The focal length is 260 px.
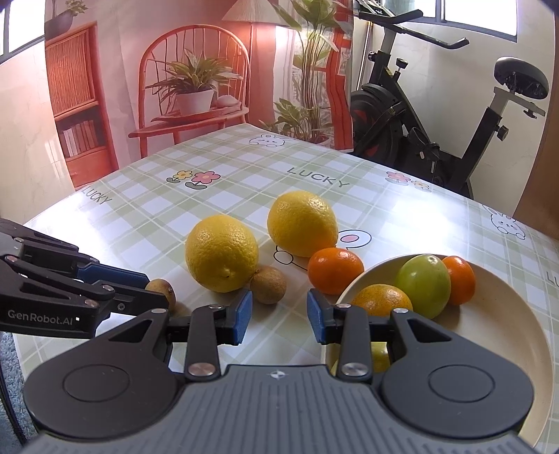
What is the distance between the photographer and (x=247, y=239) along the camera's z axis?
0.187m

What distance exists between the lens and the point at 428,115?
1076 mm

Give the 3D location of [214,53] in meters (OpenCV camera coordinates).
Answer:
(-0.215, -0.604, 0.721)

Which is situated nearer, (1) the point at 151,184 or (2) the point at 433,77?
(1) the point at 151,184

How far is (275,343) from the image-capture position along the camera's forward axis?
166 millimetres

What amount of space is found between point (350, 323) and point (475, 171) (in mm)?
1290

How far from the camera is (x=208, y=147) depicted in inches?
18.31

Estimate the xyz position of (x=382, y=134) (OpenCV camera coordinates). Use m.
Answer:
(0.475, -0.437, 1.060)

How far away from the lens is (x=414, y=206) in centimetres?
31.2

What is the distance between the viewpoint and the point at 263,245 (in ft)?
0.818

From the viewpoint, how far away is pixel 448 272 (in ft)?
0.507

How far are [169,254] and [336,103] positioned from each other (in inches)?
43.56

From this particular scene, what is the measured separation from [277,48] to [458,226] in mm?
909

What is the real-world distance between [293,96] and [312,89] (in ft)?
0.331

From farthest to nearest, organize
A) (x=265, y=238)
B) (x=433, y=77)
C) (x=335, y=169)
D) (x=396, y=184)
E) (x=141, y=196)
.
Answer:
(x=433, y=77) → (x=335, y=169) → (x=396, y=184) → (x=141, y=196) → (x=265, y=238)

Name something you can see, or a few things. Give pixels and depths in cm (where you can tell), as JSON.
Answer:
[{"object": "exercise bike", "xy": [419, 132], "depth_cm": 75.4}, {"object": "green fruit", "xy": [424, 285], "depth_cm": 15.2}, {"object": "mandarin", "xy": [335, 270], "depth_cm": 18.4}, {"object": "cream bowl", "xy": [506, 331]}, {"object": "checked table", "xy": [314, 167], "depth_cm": 39.5}]

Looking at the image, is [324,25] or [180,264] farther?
[324,25]

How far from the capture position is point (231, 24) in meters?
0.676
